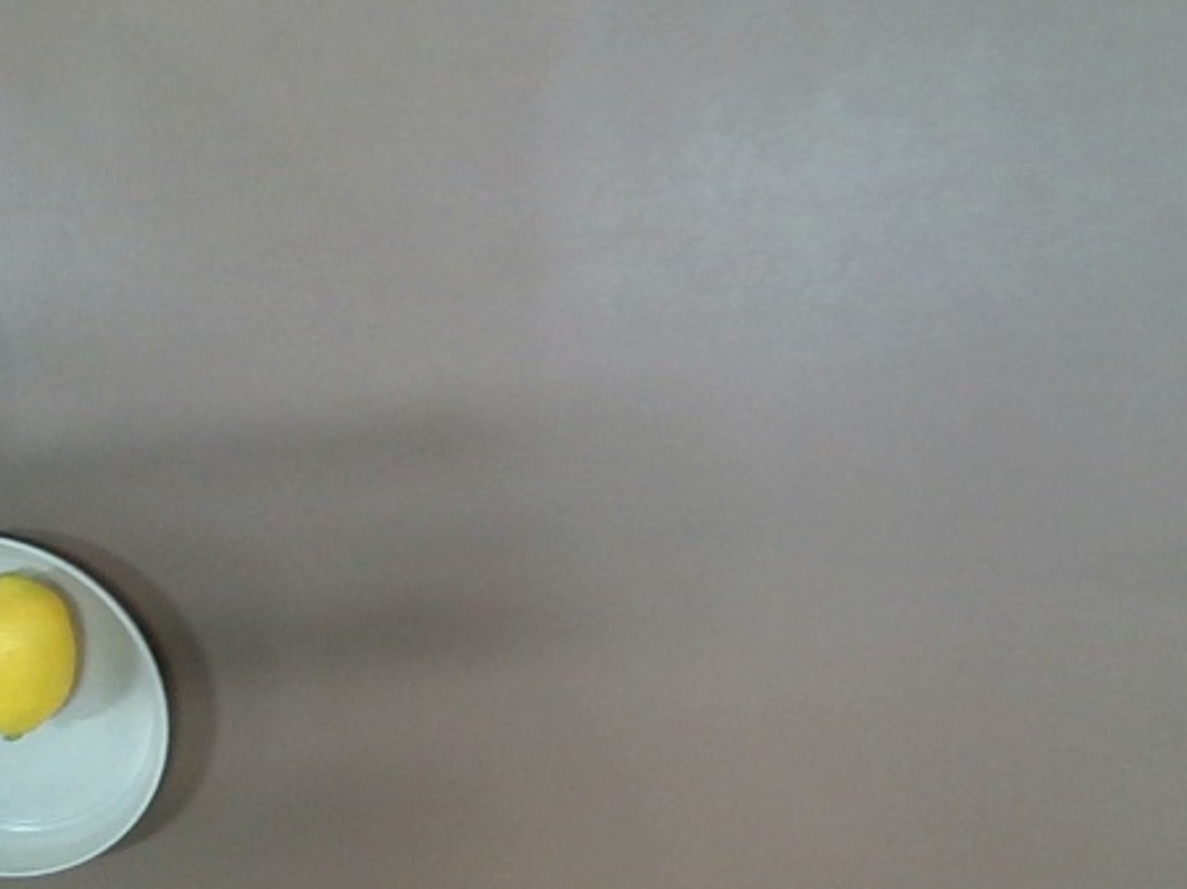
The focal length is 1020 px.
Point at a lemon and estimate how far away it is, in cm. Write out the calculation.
Pixel: (9, 629)
Opposite edges: (7, 573), (7, 737)
Apparent size = 737 - 573 = 164 px
Physical size ~ 8.6 cm
Depth = focal length * physical size / apparent size = 1020 * 8.6 / 164 = 53.5 cm
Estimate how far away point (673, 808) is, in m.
0.58
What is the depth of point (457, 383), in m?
0.53
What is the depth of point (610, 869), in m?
0.59
